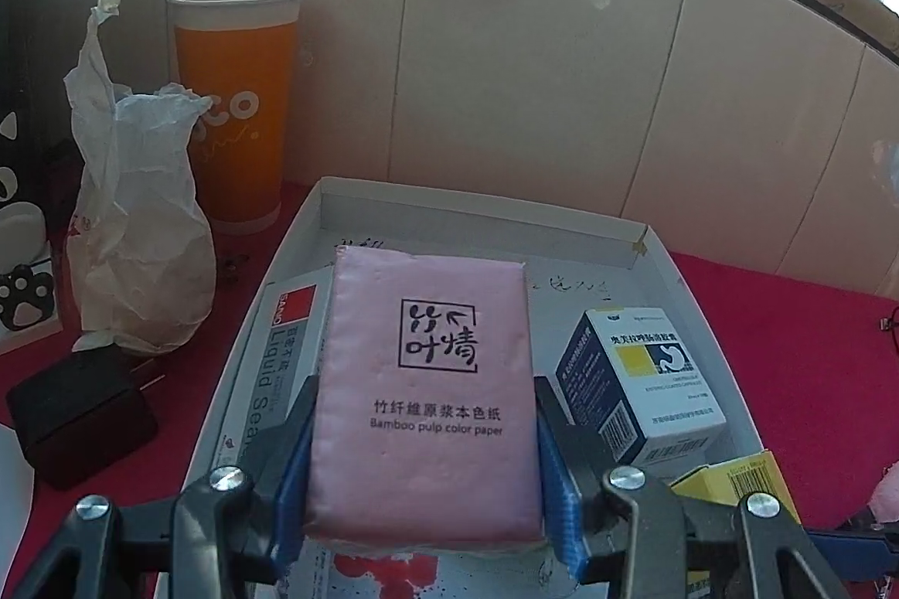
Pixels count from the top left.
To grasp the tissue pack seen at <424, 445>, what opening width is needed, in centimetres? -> 4.7 centimetres.
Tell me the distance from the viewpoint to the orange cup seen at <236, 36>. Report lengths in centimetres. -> 23.3 centimetres.
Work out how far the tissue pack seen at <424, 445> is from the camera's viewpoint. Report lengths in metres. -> 0.091 metres.
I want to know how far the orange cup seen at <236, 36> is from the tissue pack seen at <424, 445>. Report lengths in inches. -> 9.6 inches.
